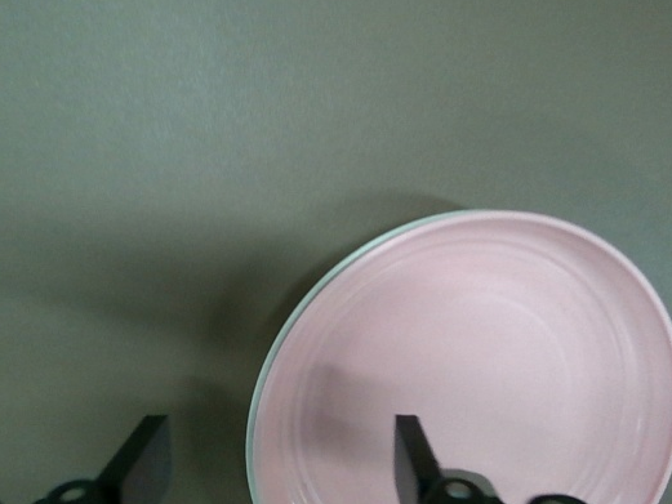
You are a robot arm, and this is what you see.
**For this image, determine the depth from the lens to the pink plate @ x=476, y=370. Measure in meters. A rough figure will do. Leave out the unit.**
0.24

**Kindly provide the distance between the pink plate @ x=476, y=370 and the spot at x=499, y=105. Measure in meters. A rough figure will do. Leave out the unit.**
0.12

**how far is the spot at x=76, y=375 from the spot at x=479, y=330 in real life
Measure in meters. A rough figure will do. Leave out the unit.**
0.18

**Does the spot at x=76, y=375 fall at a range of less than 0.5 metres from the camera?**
Yes.

